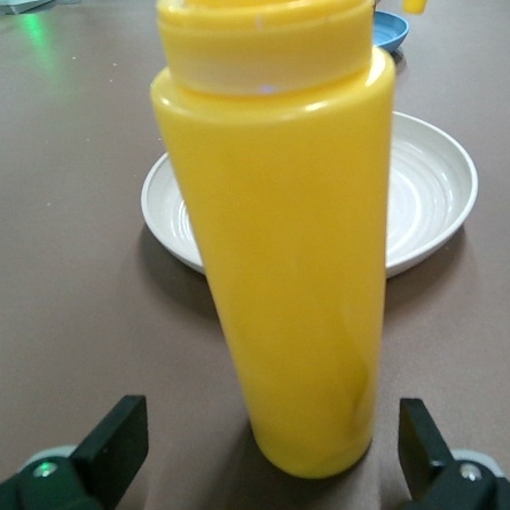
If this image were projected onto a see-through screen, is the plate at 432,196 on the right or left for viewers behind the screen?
Left

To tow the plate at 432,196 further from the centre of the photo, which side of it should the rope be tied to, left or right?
Right

